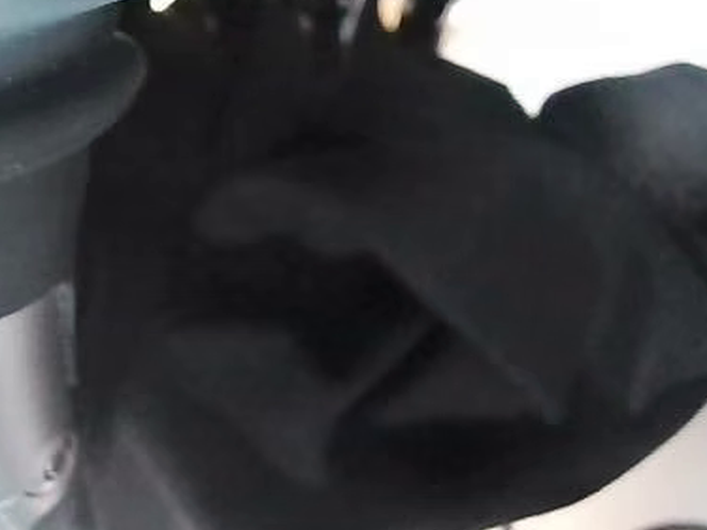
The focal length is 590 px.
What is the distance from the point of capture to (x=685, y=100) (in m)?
0.110

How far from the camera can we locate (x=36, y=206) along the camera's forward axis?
0.066m

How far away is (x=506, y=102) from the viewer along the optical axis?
0.370ft

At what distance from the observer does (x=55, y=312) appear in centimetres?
8.1

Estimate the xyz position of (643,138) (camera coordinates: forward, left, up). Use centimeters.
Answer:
(11.0, -4.7, 2.1)

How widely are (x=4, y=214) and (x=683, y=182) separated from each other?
4.15 inches

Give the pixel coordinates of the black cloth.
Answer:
(459, 268)

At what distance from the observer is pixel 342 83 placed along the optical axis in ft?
0.356

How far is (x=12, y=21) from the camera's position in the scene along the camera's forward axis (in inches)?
1.91

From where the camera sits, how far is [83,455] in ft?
0.324

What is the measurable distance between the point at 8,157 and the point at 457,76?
8.3 cm

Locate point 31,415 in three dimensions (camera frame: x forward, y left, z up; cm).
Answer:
(8.6, 4.9, -2.4)

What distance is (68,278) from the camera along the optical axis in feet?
0.266
